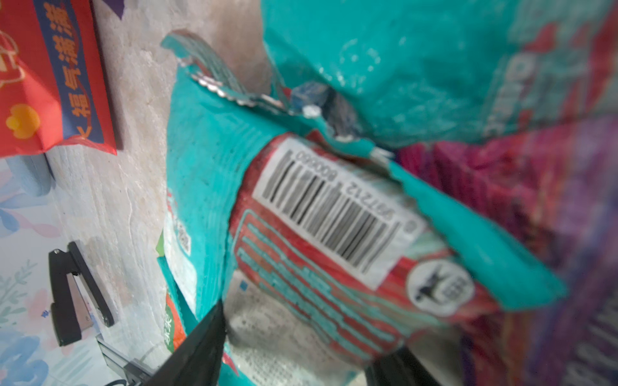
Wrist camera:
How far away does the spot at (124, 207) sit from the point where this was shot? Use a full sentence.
Relative to the camera, the spot at (124, 207) sits at a depth of 0.221 m.
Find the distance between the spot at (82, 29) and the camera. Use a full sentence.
The distance between the camera and the spot at (82, 29) comes out to 0.151 m.
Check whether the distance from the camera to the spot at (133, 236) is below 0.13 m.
no
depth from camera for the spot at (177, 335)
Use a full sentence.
From where the picture was taken, the spot at (177, 335) is about 0.161 m away.
